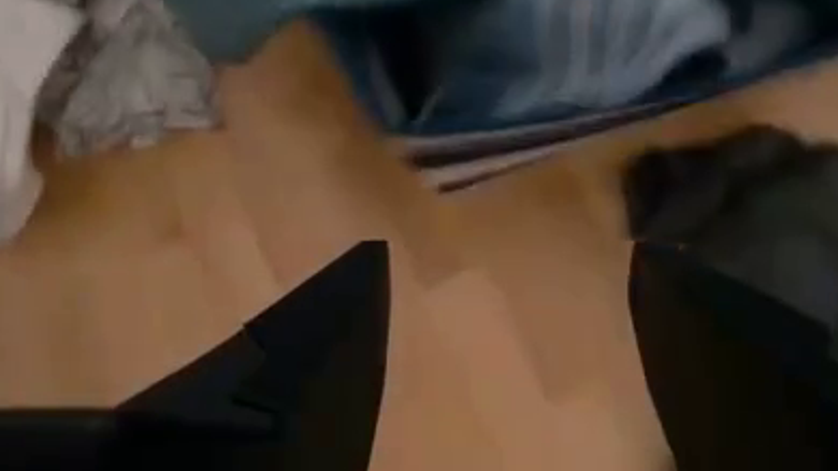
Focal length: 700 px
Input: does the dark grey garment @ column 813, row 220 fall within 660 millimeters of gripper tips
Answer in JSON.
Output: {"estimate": true}
